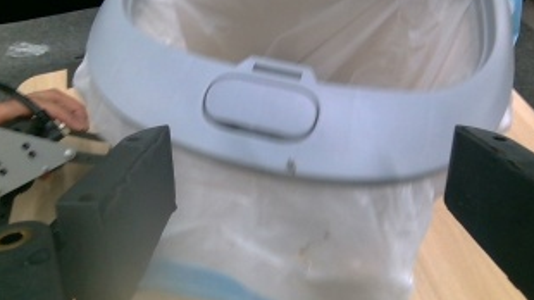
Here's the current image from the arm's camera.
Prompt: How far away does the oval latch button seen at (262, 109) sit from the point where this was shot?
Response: 132 millimeters

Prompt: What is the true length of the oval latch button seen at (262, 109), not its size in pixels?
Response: 41 millimeters

